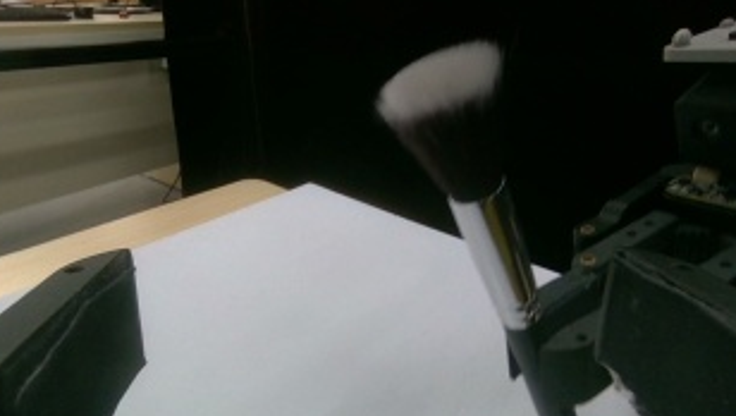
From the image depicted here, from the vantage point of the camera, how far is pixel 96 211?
5.906ft

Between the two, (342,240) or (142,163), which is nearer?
(342,240)

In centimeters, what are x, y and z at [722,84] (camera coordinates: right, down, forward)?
(12.1, -4.2, 19.3)

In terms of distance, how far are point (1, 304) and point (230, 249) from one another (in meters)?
0.187

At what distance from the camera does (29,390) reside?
5.9 cm

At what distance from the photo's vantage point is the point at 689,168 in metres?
0.221

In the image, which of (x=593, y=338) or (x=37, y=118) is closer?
(x=593, y=338)

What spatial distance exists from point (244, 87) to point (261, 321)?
1.177 metres

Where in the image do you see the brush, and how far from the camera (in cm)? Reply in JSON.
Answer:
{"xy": [486, 247], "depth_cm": 13.6}

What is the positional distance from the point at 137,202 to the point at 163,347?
1.766 metres

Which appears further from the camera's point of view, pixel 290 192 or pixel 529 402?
pixel 290 192

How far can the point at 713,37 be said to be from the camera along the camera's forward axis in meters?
0.194

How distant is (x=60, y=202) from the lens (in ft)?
5.702

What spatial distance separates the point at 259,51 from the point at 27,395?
148.0 centimetres

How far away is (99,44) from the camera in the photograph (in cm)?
108.7

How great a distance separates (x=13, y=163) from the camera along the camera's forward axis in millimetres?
1351

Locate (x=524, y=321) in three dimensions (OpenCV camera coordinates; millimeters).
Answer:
(44, 32, 150)

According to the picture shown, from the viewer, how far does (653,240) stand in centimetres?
20.0
